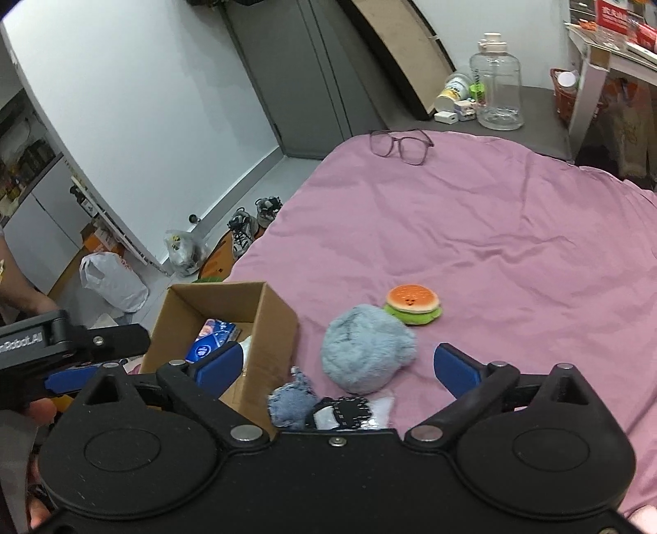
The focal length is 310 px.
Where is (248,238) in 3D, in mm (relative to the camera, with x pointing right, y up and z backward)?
(-354, 132, -1180)

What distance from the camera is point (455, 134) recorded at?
0.530 m

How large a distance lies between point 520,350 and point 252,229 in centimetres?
112.5

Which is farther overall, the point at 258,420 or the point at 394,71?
the point at 394,71

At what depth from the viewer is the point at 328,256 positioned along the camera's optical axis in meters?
0.446

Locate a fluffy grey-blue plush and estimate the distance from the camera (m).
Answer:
(366, 349), 0.271 m

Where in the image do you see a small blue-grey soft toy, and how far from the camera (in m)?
(294,401), 0.293 m

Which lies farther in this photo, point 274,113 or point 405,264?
point 274,113

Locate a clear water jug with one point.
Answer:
(497,82)

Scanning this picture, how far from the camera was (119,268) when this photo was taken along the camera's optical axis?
44.28 inches

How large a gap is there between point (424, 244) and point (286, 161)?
4.662 ft

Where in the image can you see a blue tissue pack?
(210, 339)

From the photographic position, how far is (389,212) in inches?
17.99

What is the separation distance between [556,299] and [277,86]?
147.4 cm

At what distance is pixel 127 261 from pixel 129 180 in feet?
2.246

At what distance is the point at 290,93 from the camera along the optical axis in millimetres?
1292

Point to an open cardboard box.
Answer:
(275, 325)

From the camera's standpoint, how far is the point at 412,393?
0.960 feet

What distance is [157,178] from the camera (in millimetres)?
1124

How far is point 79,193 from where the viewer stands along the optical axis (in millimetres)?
1058

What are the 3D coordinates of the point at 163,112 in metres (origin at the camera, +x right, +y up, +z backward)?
(-0.745, 0.676, -1.029)

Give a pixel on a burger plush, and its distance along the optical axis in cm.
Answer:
(413, 305), 32.5 cm
